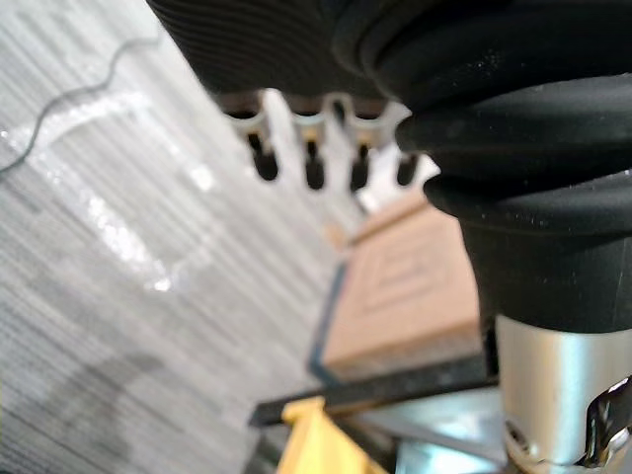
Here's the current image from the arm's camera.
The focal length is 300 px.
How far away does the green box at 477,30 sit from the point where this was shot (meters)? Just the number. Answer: not in view
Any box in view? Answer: yes
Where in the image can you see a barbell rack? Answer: no barbell rack in this image
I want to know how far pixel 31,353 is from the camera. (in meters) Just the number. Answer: 0.455
